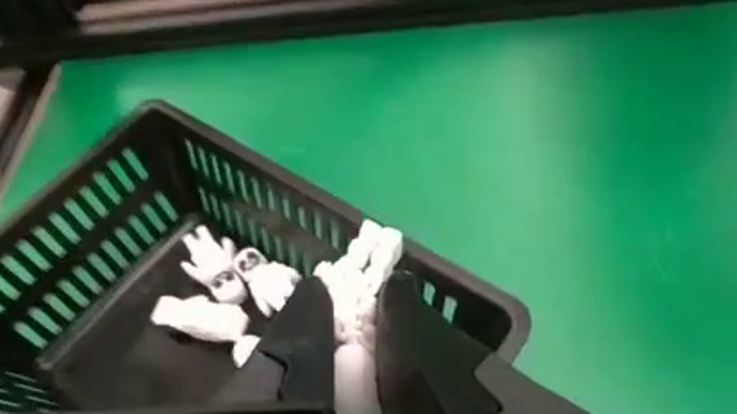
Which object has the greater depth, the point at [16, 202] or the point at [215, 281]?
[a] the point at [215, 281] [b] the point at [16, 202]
[b]
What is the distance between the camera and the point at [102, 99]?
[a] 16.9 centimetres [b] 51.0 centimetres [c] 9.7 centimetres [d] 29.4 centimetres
[d]
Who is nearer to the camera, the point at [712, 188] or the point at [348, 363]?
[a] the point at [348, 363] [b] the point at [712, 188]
[a]
